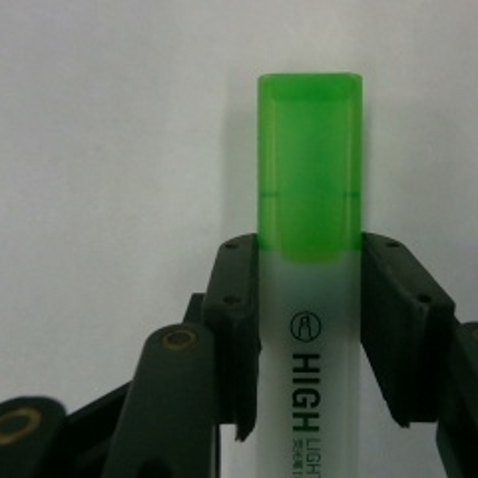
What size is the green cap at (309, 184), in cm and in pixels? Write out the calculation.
Physical span ≈ 3.7 cm
Edge pixels: (309, 74), (309, 261)
Span in pixels = 261 - 74 = 187 px
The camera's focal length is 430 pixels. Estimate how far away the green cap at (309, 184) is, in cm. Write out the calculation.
Depth = focal length · physical span / span in pixels = 430 · 3.7 / 187 = 8.5 cm
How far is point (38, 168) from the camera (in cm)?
12.3
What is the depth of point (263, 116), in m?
0.09
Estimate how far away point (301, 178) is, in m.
0.09
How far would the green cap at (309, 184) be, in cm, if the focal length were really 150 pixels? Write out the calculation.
Depth = focal length · physical span / span in pixels = 150 · 3.7 / 187 = 3.0 cm
